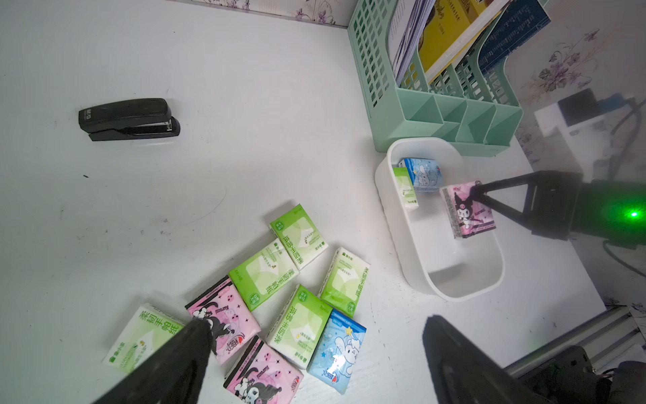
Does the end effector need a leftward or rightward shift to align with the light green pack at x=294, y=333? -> Easy: left.
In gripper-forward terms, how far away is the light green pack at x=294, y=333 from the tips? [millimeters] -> Approx. 113 mm.
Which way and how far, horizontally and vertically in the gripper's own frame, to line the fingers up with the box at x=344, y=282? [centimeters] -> The alignment correction needed for the box at x=344, y=282 in the gripper frame is 3.5 cm to the right and 14.7 cm down.
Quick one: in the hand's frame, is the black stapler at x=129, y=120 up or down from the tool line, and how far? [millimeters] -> Move 42 mm up.
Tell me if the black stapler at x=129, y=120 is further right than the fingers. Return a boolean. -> False
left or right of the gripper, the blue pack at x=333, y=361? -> For the blue pack at x=333, y=361, it's right.
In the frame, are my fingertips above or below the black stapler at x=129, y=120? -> The fingertips appear below the black stapler at x=129, y=120 in the frame.
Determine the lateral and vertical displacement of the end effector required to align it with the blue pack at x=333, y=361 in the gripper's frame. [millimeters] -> It's 18 mm to the right and 200 mm down.
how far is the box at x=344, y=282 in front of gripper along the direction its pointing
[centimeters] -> Looks like 16.6 cm.
